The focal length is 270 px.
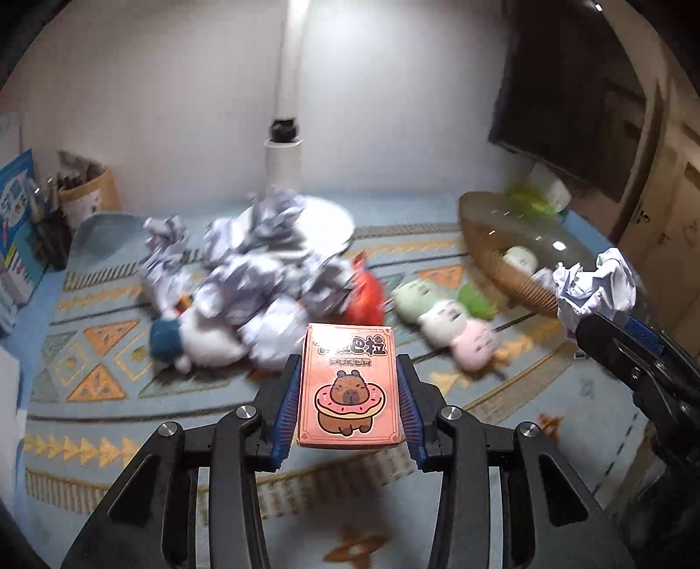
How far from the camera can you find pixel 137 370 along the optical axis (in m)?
0.178

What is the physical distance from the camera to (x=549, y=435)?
17.4cm

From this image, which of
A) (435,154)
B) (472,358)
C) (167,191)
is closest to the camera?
(472,358)

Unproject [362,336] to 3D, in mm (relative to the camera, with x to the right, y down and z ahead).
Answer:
(7, 20, 119)

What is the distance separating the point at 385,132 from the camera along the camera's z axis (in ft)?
1.268

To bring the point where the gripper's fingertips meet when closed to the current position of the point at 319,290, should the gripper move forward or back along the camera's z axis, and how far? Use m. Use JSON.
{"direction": "forward", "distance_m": 0.074}

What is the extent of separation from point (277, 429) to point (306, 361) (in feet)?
0.123

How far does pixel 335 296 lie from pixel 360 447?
0.137 meters

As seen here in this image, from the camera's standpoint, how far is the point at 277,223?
0.272m

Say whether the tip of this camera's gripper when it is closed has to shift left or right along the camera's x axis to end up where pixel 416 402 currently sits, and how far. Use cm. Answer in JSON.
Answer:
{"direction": "right", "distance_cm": 2.4}

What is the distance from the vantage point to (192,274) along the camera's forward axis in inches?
10.75

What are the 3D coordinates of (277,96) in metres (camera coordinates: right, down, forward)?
(-0.082, -0.229, 0.247)

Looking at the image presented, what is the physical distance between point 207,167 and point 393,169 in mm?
311

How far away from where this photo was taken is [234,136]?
1.031 feet

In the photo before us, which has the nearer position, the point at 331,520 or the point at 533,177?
the point at 331,520

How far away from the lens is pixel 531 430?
2.39 inches

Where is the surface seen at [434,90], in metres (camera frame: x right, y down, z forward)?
(0.150, -0.345, 0.347)

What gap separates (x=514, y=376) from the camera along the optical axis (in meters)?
0.223

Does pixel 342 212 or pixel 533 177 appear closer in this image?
pixel 342 212

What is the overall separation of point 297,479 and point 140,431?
0.130 m

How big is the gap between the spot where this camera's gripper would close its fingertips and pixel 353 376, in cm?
2.5

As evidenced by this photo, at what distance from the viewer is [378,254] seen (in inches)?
13.27

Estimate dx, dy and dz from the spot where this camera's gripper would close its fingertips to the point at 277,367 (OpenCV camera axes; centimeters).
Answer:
(-5.1, 2.0, 5.5)

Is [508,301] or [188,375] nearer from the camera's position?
[188,375]

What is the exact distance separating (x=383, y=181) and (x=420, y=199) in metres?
0.083

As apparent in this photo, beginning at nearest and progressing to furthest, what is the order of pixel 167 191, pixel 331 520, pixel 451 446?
pixel 451 446
pixel 331 520
pixel 167 191

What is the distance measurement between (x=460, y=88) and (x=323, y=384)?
521mm
